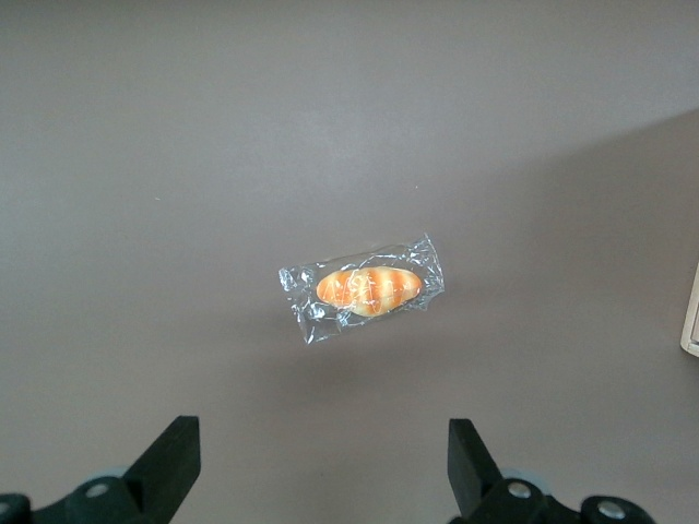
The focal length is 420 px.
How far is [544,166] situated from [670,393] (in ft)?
1.212

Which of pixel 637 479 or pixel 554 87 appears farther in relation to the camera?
pixel 637 479

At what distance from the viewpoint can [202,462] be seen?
0.599 m

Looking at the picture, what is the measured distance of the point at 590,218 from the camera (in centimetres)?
55.7

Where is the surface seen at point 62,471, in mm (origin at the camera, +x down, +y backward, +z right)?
(289, -599, -412)

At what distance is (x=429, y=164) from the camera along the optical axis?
0.545m

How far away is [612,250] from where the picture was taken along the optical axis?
1.849ft

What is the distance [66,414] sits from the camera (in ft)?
1.926

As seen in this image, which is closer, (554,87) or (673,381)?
(554,87)

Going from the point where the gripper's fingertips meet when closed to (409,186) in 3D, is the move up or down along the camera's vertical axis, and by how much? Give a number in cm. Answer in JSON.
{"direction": "up", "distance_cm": 15.8}

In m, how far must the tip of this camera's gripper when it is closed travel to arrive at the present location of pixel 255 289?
0.419

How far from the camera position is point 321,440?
0.596 meters

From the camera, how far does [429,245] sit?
22.01 inches

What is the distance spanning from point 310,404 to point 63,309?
1.172ft

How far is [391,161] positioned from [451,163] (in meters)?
0.078

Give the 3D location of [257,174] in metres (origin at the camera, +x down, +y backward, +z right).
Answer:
(-0.121, -0.544, -0.123)

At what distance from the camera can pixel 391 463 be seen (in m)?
0.602

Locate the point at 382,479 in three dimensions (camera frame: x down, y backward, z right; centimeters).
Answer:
(30.4, -60.6, 4.3)

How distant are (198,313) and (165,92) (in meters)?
0.287

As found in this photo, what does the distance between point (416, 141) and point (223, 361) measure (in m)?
0.391

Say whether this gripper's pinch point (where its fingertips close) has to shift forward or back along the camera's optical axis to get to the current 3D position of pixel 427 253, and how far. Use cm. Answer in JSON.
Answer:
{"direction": "forward", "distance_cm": 39.7}

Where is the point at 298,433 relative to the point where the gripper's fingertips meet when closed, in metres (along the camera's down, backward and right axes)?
(0.181, -0.431, -0.064)

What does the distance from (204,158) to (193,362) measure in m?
0.274

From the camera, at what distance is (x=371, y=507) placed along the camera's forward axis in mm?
612

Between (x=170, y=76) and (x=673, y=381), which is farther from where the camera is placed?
(x=673, y=381)
